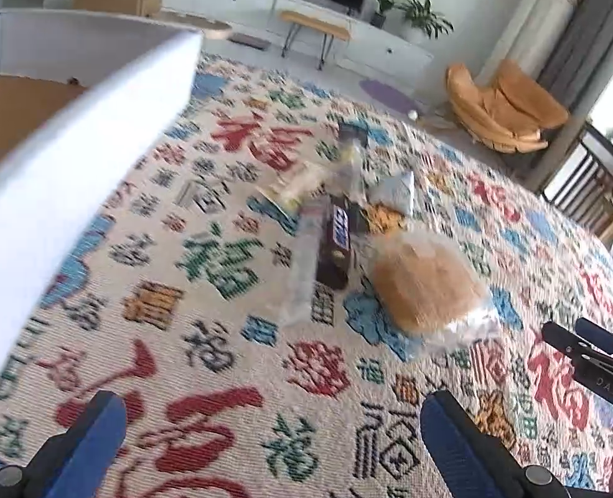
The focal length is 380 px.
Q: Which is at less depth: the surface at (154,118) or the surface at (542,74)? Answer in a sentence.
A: The surface at (154,118) is closest.
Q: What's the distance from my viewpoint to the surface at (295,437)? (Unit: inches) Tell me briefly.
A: Estimated at 8.3 inches.
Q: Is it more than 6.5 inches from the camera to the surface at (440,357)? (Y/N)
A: Y
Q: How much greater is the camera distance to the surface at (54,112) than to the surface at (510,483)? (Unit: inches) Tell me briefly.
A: Close to 11.1 inches.
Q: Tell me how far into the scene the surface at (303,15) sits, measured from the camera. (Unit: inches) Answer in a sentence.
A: The depth is 92.8 inches.
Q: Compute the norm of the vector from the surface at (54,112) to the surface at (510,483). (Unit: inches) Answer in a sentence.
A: They're about 18.9 inches apart.
